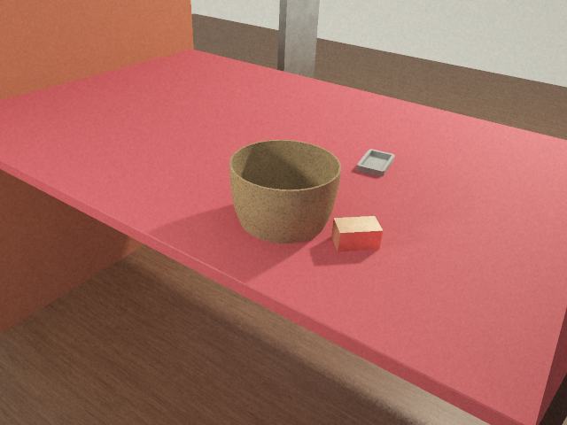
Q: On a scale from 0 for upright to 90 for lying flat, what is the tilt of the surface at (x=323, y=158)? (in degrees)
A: 1 degree
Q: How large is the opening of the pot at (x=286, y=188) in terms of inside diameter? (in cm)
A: 20.3 cm
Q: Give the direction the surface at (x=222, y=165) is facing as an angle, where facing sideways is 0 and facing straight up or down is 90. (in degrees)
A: 90 degrees
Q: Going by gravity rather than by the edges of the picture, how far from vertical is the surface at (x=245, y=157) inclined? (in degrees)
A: 1 degree
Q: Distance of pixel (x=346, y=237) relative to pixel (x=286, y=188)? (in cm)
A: 22.3 cm
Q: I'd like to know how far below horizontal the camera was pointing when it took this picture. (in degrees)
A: 33 degrees
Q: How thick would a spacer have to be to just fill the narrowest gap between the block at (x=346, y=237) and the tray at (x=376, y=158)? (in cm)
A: 24.8 cm
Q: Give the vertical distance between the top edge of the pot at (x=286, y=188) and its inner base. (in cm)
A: 12.3 cm
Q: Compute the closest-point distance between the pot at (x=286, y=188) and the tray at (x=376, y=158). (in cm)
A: 18.7 cm
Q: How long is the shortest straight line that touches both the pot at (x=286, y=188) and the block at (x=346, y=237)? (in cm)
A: 1.1 cm
